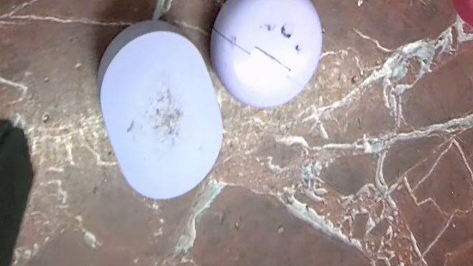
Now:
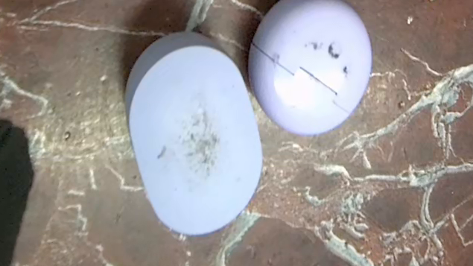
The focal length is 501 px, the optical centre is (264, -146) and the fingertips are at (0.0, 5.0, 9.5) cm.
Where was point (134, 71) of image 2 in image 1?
[105, 57]
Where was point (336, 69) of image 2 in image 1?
[289, 48]
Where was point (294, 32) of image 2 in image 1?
[250, 16]
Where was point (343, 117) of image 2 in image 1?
[297, 90]
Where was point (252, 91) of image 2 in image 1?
[214, 71]
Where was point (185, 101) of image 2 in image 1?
[151, 80]
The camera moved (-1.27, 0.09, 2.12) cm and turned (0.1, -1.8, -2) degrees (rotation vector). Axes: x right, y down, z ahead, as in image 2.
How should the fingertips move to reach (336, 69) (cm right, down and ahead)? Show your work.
In image 1: (289, 48)
Lens distortion: small
With the camera's turn undone = (289, 48) rotated by (-0.1, 1.8, 2) degrees = (298, 50)
Shift in x = 298 - 336 = -38 px
Pixels from centre = 298 - 264 = 34 px
Depth = (focal length * move right - pixels from centre * move ahead) / shift = (501 * (-1.27) - 34 * 2.12) / (-38) = (-636.27 - 72.08) / (-38) = -708.35 / (-38) = 18.6 cm
Right of the camera ~ 2.7 cm
Down from the camera ~ 7.5 cm
From the fingertips = (right, down, depth) - fingertips = (2.7, 7.5, 18.6) - (0.0, 5.0, 9.5) = (2.7, 2.5, 9.1) cm
Would the fingertips close on that exact spot? no
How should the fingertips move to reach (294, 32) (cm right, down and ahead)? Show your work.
In image 1: (250, 16)
Lens distortion: small
With the camera's turn undone = (250, 16) rotated by (-0.1, 1.8, 2) degrees = (260, 17)
Shift in x = 260 - 294 = -34 px
Pixels from centre = 260 - 264 = -4 px
Depth = (focal length * move right - pixels from centre * move ahead) / shift = (501 * (-1.27) - (-4) * 2.12) / (-34) = (-636.27 - (-8.48)) / (-34) = -627.79 / (-34) = 18.5 cm
Right of the camera ~ 1.1 cm
Down from the camera ~ 6.1 cm
From the fingertips = (right, down, depth) - fingertips = (1.1, 6.1, 18.5) - (0.0, 5.0, 9.5) = (1.1, 1.1, 9.0) cm
Would the fingertips close on that exact spot? no
